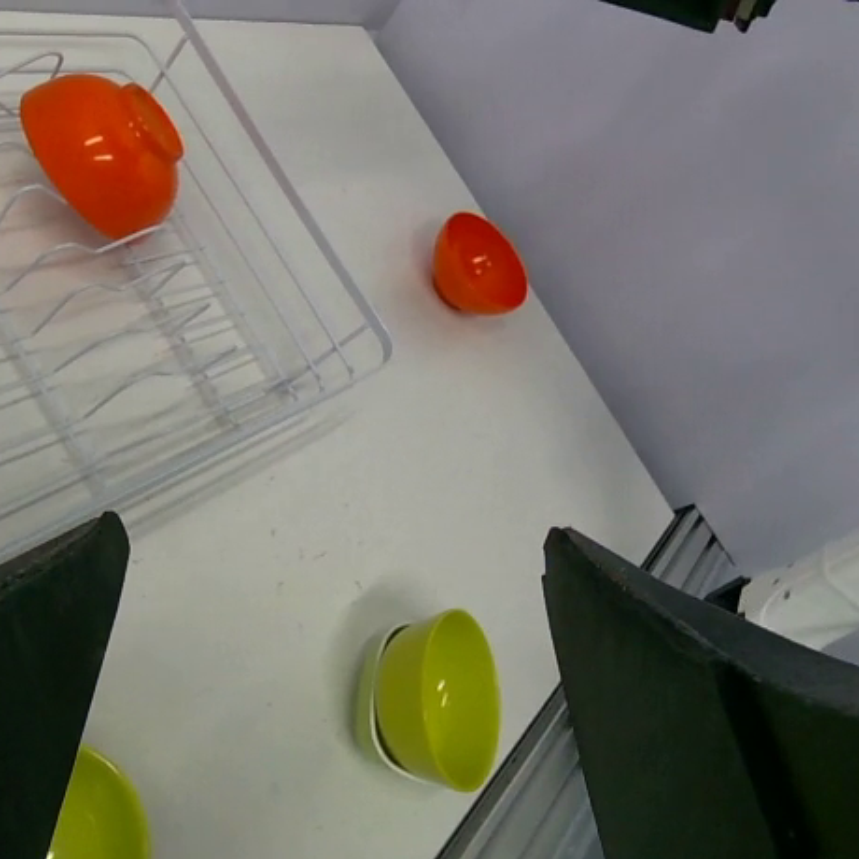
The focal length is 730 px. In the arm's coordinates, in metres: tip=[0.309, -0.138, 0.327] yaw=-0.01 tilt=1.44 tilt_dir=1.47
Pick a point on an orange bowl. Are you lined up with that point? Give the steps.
Orange bowl: pixel (105, 140)
Spot straight below the gripper: (1, 738)
Offset right in the picture ≈ -0.042 m, ignoring height (the point only appears right of the landing spot because of the viewpoint)
Offset up in the picture ≈ 0.318 m
Picture right, in the arm's axes = (cos(yaw), sin(yaw)) = (cos(-0.01), sin(-0.01)) = (1.000, -0.010)
Picture up, in the arm's axes = (-sin(yaw), cos(yaw)) = (0.010, 1.000)
Move = offset right × picture right + offset up × picture up = -0.042 × (1.000, -0.010) + 0.318 × (0.010, 1.000) = (-0.039, 0.318) m
Target = tip + move = (0.309, -0.138) + (-0.039, 0.318) = (0.270, 0.180) m
Length of the move = √((-0.039)² + 0.318²) = 0.320 m
Lined up (within 0.02 m)? 0.320 ≥ 0.02, so no
